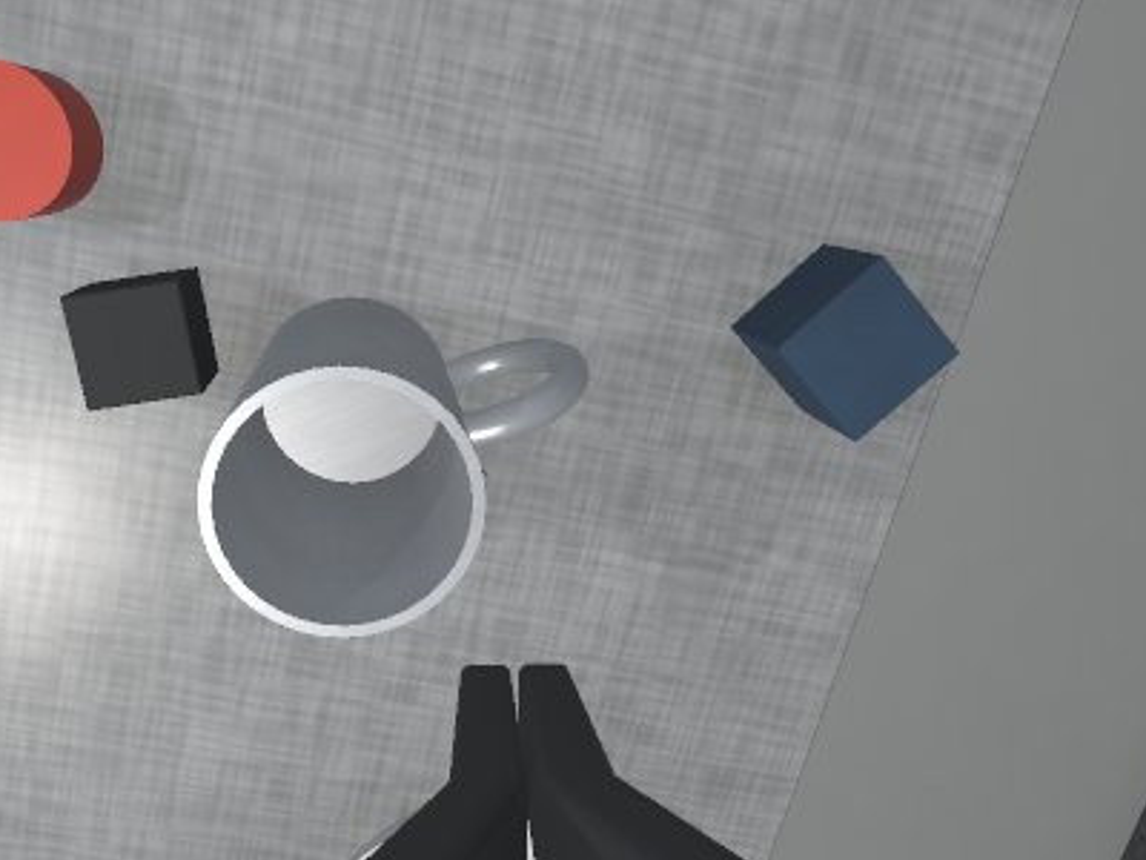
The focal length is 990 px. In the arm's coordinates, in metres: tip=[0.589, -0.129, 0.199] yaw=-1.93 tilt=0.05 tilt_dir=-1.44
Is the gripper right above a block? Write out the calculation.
Block: at (141, 339)
Where the gripper would land: (424, 359)
Offset right in the image ≈ -0.084 m
Offset up in the image ≈ 0.013 m
Image right, in the arm's axes = (cos(yaw), sin(yaw)) = (cos(-1.93), sin(-1.93)) = (-0.352, -0.936)
Image up, in the arm's axes = (-sin(yaw), cos(yaw)) = (0.936, -0.352)
Move = offset right * image right + offset up * image up = -0.084 * (-0.352, -0.936) + 0.013 * (0.936, -0.352) = (0.042, 0.074) m
Goal = tip + move = (0.589, -0.129) + (0.042, 0.074) = (0.631, -0.055) m
Length of the move = sqrt(0.042^2 + 0.074^2) = 0.085 m
Lined up (within 0.02 m)? 0.085 >= 0.02, so no
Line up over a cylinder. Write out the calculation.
Cylinder: at (4, 139)
Where the gripper would land: (424, 359)
Offset right in the image ≈ -0.116 m
Offset up in the image ≈ 0.071 m
Image right, in the arm's axes = (cos(yaw), sin(yaw)) = (cos(-1.93), sin(-1.93)) = (-0.352, -0.936)
Image up, in the arm's axes = (-sin(yaw), cos(yaw)) = (0.936, -0.352)
Move = offset right * image right + offset up * image up = -0.116 * (-0.352, -0.936) + 0.071 * (0.936, -0.352) = (0.107, 0.084) m
Goal = tip + move = (0.589, -0.129) + (0.107, 0.084) = (0.696, -0.045) m
Length of the move = sqrt(0.107^2 + 0.084^2) = 0.136 m
Lined up already (within 0.02 m)? 0.136 >= 0.02, so no
